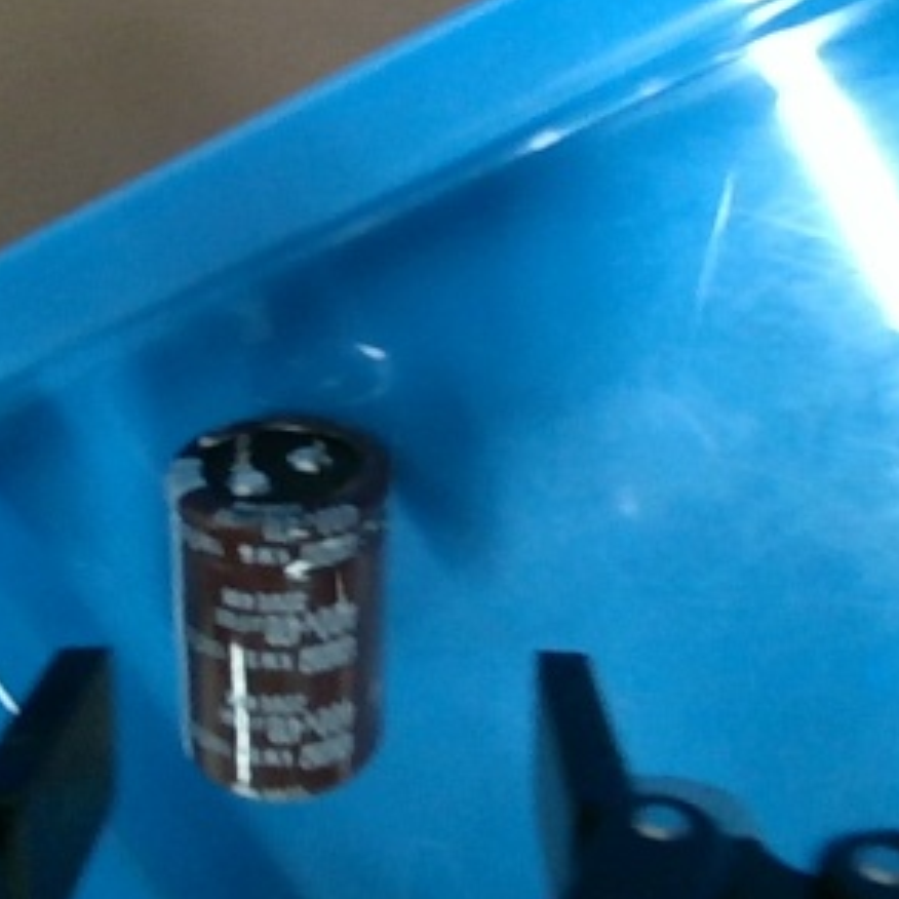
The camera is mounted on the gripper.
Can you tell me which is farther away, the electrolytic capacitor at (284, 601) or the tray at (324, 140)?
The electrolytic capacitor lies farther out.
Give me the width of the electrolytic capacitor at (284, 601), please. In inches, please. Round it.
1 in
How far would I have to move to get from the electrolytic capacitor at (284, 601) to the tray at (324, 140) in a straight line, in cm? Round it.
Close to 6 cm.
